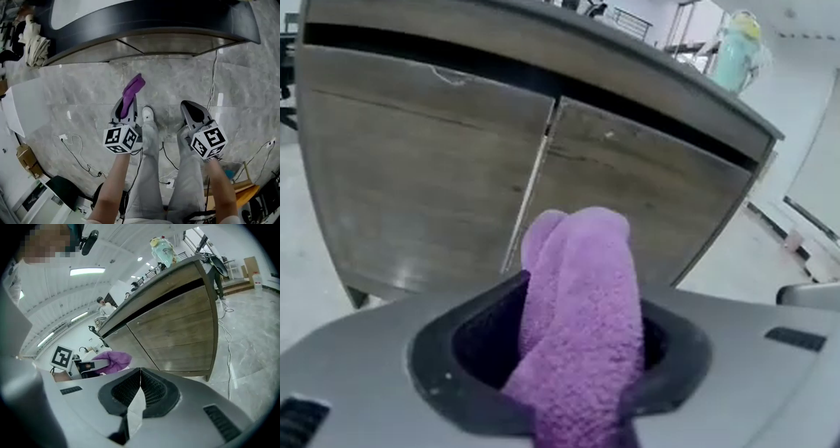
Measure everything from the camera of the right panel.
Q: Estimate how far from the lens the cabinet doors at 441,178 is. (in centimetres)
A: It's 27.0 cm away.
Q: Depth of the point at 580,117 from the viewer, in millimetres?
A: The camera is 239 mm from the point at 580,117.
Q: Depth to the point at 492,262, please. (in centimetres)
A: Roughly 38.6 cm.
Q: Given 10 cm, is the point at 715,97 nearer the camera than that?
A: no
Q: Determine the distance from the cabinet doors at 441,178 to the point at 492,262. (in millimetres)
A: Around 178 mm, point to point.
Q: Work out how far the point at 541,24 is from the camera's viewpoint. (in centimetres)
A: I'd estimate 16.1 cm.
